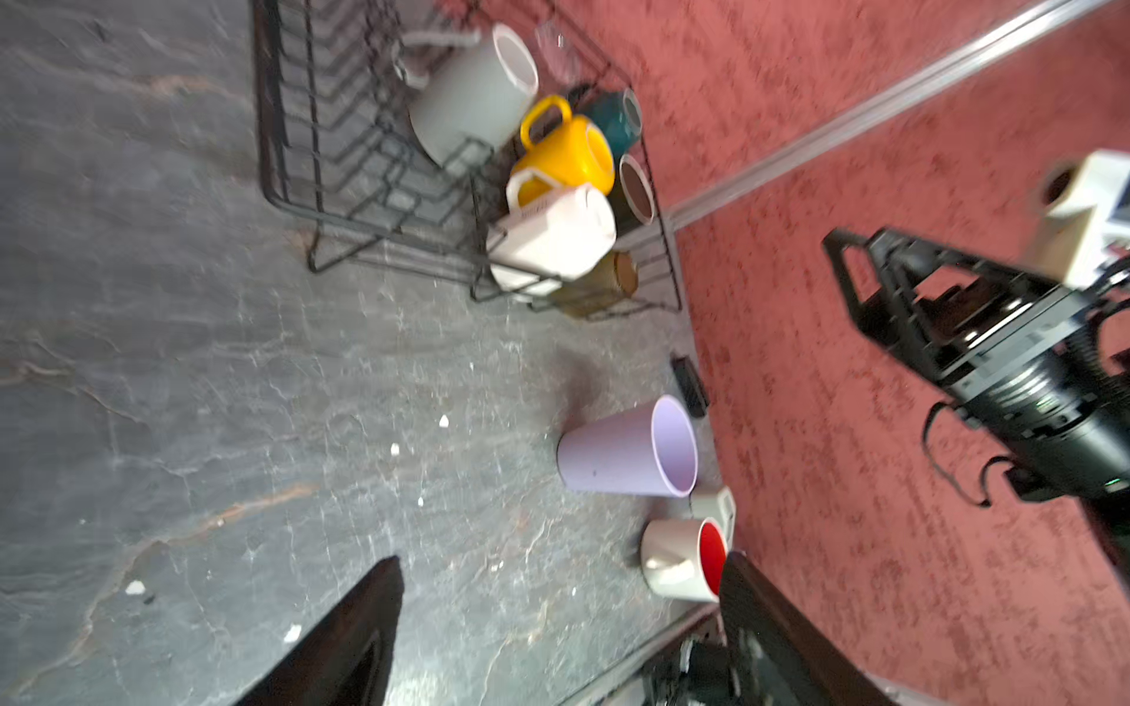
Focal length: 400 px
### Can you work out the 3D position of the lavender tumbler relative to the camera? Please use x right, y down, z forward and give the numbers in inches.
[2.6, 3.5, 14.3]

